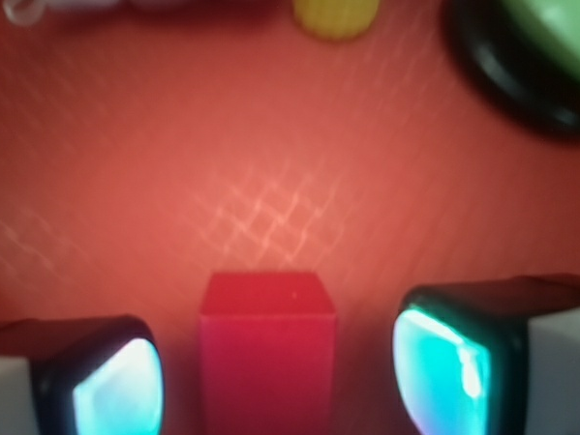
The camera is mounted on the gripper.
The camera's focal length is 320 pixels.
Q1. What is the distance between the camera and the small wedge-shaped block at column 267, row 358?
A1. It's about 6.6 cm away.

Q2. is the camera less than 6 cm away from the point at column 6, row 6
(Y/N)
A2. N

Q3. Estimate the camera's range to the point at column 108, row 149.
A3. It's 9.9 cm away.

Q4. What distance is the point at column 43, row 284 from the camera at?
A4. Roughly 8.7 cm.

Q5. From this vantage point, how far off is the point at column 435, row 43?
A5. 12.1 cm from the camera.

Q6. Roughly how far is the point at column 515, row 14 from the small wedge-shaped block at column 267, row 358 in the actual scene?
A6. roughly 12.8 cm

